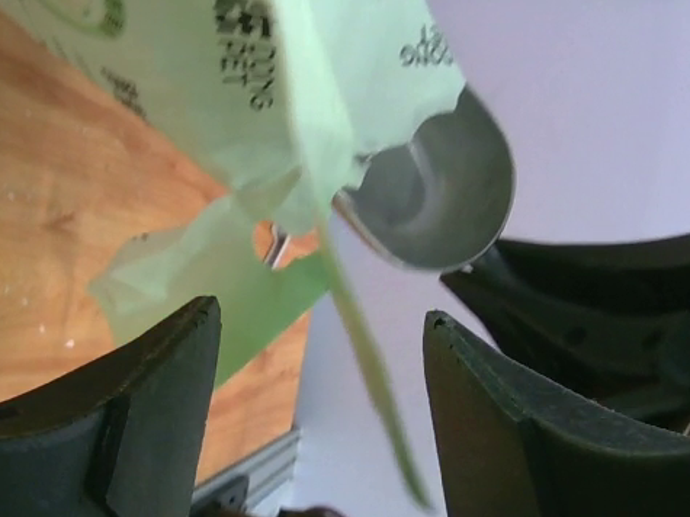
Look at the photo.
what is distance between the spot at pixel 545,215 and the spot at pixel 313,411
I need it in inches.
16.8 inches.

How far away from the viewer does the spot at pixel 93,410 sit in inches?
3.0 inches.

Need the farther of the spot at pixel 571,209 and the spot at pixel 102,125 from the camera.
The spot at pixel 571,209.

Say how much deeper the spot at pixel 313,411 sits than the spot at pixel 208,443. I need it in inches.
11.7 inches.

Distance of the spot at pixel 519,227 from the lens in inches?
31.2 inches.

Judge whether the spot at pixel 545,215 lies more than 20 inches away from the camera. Yes or no?
Yes.

